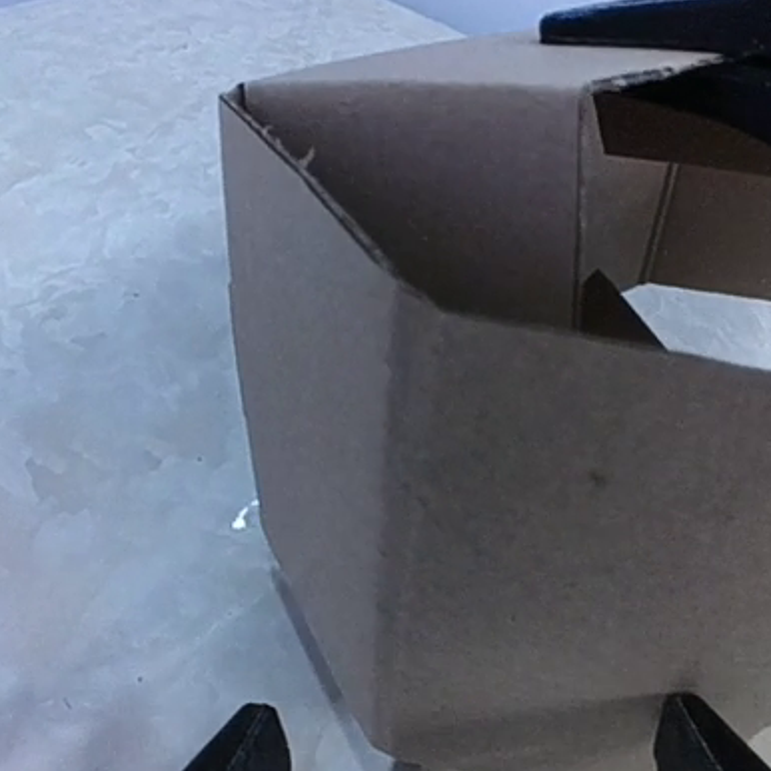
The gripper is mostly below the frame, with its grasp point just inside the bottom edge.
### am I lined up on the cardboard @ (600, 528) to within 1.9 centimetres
no

